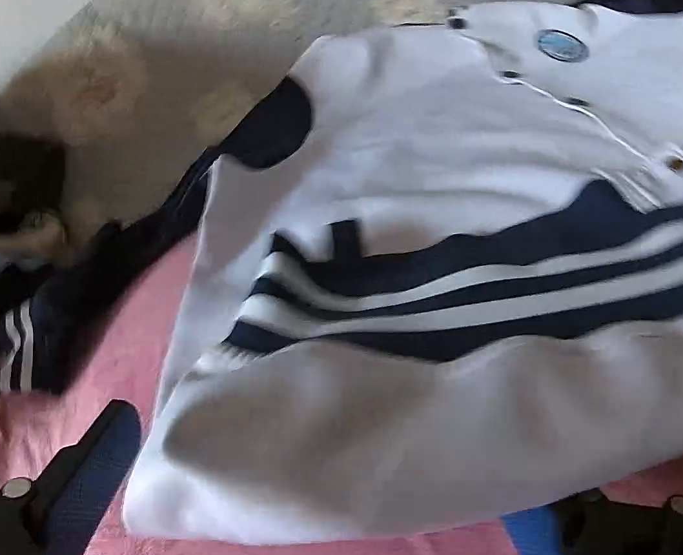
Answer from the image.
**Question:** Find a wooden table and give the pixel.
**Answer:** not in view

**Question:** Check which of the point at 186,8 and the white jacket located at 462,171 is farther from the camera.
**Answer:** point at 186,8

